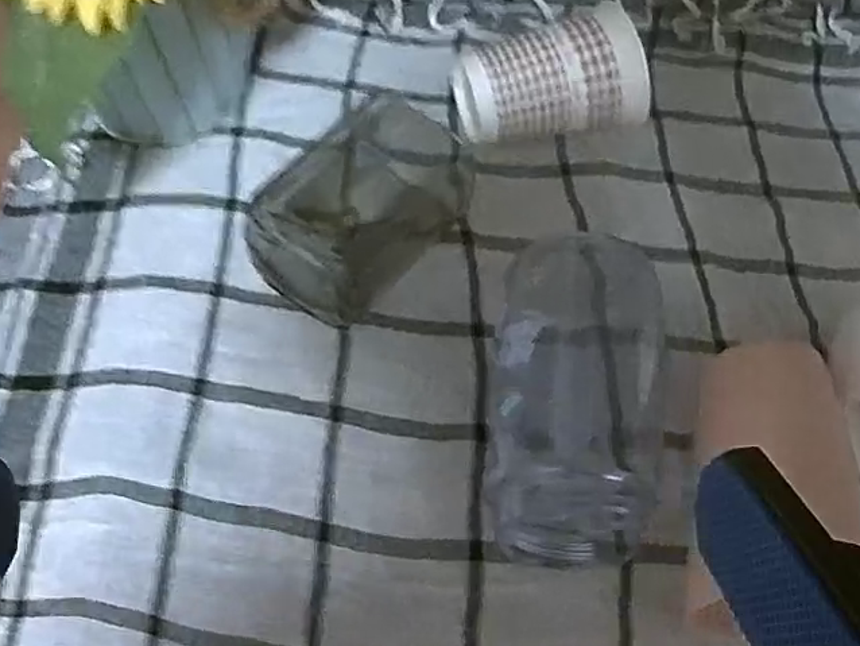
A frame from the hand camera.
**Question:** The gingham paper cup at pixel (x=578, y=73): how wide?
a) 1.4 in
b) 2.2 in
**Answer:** b

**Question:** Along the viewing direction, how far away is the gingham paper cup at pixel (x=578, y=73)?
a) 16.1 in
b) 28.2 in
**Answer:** a

